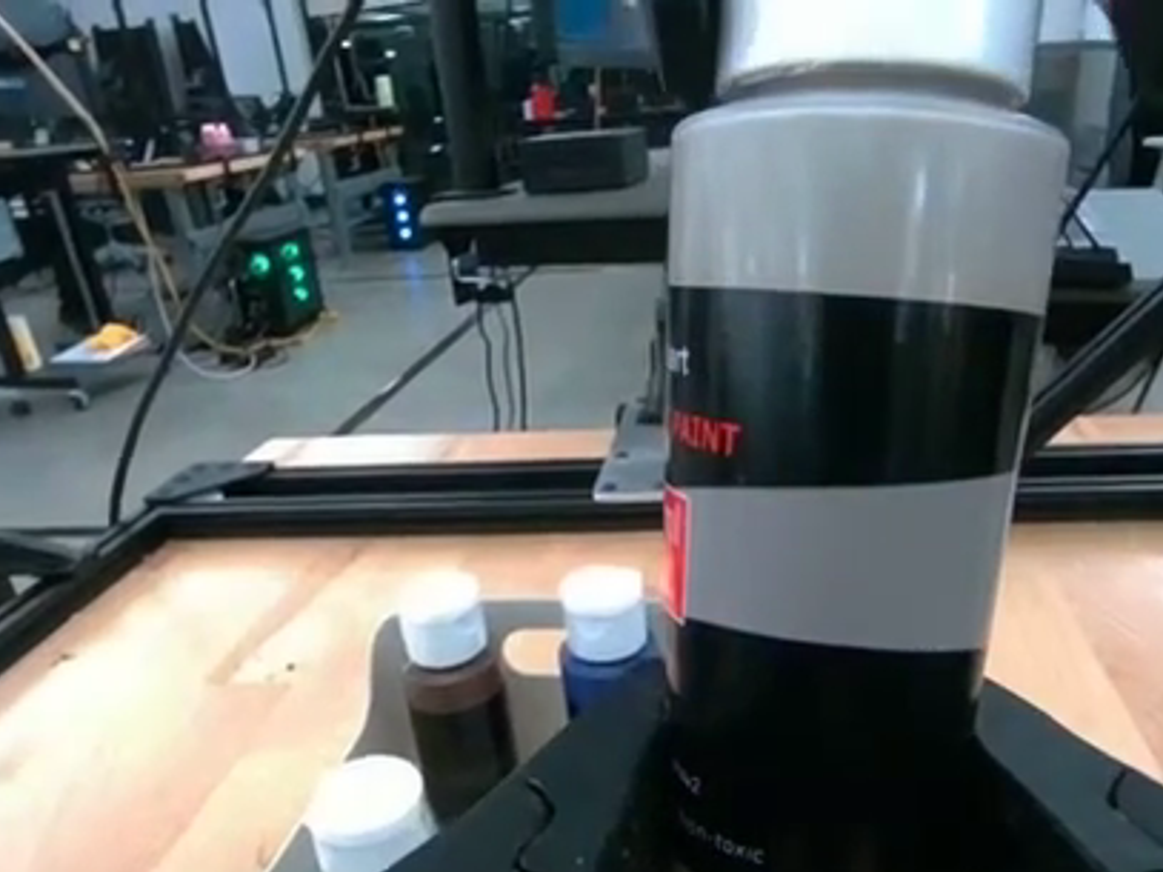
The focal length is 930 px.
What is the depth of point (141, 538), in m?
0.56
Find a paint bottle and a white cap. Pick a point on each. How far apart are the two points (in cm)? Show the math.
Paint bottle: at (467, 759), depth ≈ 31.5 cm
White cap: at (601, 590), depth ≈ 29.9 cm
Offset in the image plane ≈ 7.5 cm
Depth offset = 31.5 - 29.9 = 1.6 cm
Distance = sqrt(offset in the image plane^2 + depth offset^2) = sqrt(7.5^2 + 1.6^2) = 7.7 cm
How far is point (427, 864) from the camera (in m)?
0.06
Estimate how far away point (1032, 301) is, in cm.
7.5
